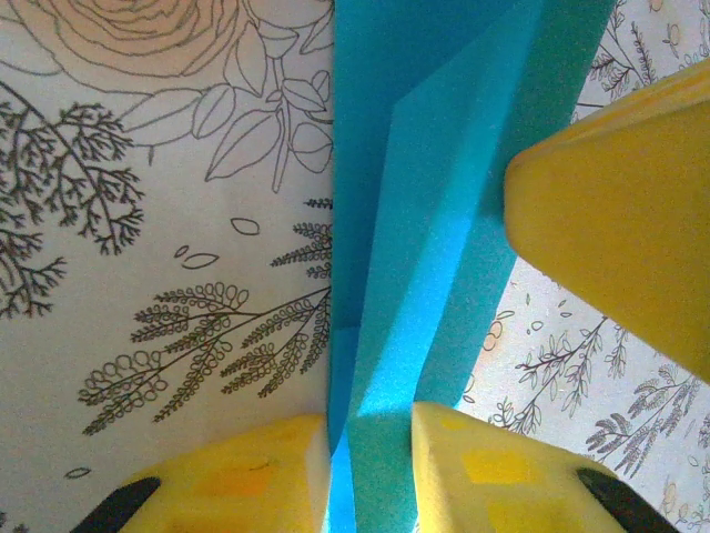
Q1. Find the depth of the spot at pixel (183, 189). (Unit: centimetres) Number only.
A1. 7.4

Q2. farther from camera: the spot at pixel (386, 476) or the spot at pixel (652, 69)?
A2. spot at pixel (652, 69)

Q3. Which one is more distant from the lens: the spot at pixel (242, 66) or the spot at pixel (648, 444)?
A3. spot at pixel (648, 444)

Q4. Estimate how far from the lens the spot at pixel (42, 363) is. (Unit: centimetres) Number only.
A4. 6.6

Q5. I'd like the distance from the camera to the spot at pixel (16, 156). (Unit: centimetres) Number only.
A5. 6.2

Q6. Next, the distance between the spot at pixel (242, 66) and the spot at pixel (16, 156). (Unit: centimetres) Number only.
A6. 3.8

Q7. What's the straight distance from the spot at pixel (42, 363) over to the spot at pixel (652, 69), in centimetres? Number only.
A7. 19.0

